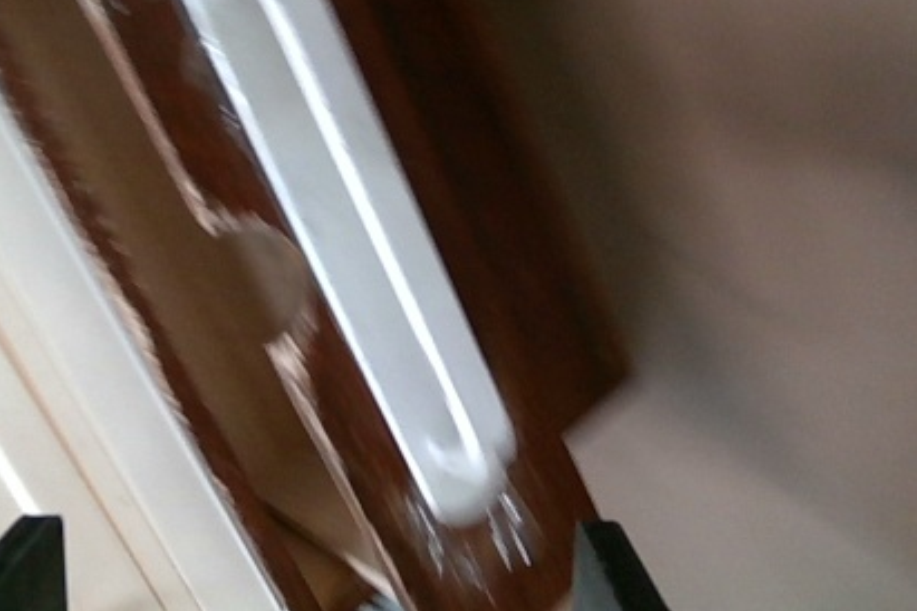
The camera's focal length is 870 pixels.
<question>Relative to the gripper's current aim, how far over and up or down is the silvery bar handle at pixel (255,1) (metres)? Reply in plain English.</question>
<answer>For a straight-on approach to the silvery bar handle at pixel (255,1), shift the end effector 0.021 m left and 0.097 m up.</answer>
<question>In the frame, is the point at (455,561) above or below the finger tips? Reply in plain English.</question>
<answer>In the frame, the point at (455,561) is below the finger tips.</answer>
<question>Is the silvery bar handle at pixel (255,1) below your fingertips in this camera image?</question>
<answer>No.</answer>
